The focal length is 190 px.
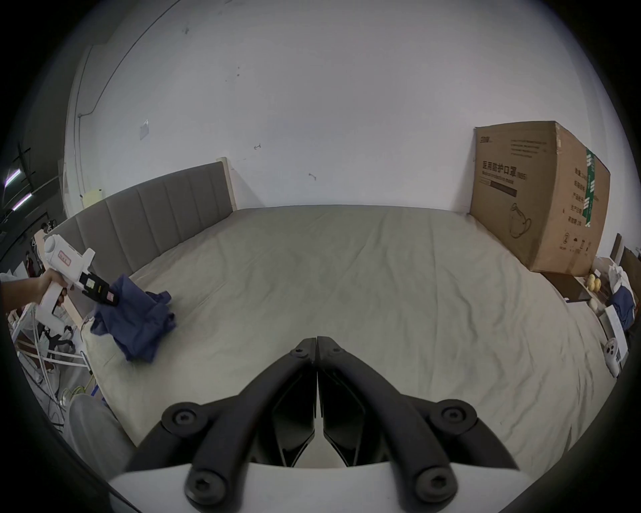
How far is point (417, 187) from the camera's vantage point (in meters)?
0.91

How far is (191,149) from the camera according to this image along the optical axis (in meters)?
1.08

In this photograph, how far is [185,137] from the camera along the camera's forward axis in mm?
1031

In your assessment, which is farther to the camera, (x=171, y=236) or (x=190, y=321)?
(x=171, y=236)

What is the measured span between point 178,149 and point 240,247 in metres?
1.29

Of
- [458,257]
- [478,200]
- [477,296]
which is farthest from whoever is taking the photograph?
[478,200]

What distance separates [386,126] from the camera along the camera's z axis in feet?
2.58

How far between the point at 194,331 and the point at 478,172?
1309 millimetres

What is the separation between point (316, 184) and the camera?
1.04 metres

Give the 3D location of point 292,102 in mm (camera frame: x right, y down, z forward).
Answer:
(-155, -860, 818)

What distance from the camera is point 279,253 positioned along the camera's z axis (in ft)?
1.90

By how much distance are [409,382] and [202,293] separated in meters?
0.49

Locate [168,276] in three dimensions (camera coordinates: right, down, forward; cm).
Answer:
(-52.3, 6.6, 51.6)

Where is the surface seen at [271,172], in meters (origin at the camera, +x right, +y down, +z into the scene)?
(-0.301, -0.521, 1.067)

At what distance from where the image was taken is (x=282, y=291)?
0.42 meters

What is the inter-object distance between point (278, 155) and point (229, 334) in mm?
1015

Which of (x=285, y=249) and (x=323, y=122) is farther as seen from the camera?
(x=323, y=122)

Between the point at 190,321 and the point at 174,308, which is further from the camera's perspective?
the point at 174,308

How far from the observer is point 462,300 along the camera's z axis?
1.094ft

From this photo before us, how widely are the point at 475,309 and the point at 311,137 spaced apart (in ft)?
3.44

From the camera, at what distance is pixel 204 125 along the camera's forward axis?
96.4 cm

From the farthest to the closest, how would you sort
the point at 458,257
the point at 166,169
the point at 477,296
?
the point at 166,169, the point at 458,257, the point at 477,296

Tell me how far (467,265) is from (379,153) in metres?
0.73
